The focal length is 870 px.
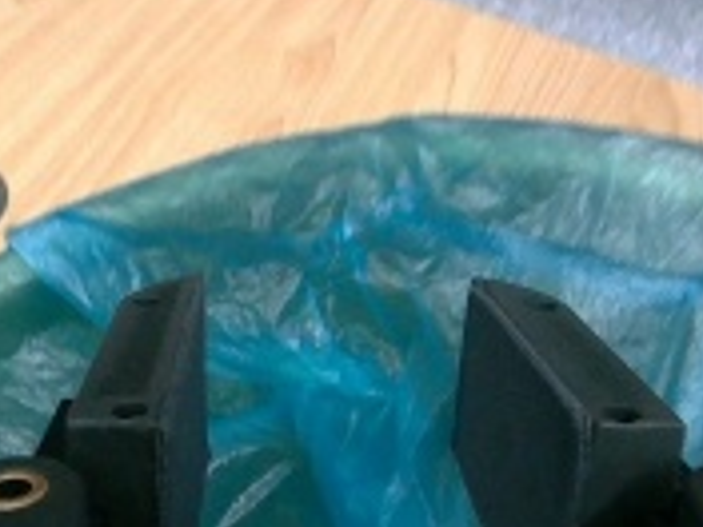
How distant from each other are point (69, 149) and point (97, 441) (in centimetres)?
36.8

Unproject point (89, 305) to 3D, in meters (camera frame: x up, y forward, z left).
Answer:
(-0.006, 0.121, 0.038)

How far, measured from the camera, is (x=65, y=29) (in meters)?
0.47

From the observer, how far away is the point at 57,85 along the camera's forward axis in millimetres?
439

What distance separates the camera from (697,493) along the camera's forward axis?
0.07 m

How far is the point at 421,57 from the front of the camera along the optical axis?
475 mm

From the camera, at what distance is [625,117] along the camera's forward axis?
0.46 metres

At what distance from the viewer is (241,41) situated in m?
0.47

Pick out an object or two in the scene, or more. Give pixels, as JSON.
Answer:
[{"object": "bag", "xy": [349, 445]}]

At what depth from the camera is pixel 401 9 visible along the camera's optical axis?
498 millimetres

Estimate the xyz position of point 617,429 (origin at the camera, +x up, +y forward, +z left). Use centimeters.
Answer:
(-1.4, 7.6, -2.2)

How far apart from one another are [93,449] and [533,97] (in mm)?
418

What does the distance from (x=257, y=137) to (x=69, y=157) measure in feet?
0.30

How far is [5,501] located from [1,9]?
466 millimetres

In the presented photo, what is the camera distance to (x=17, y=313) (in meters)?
0.12
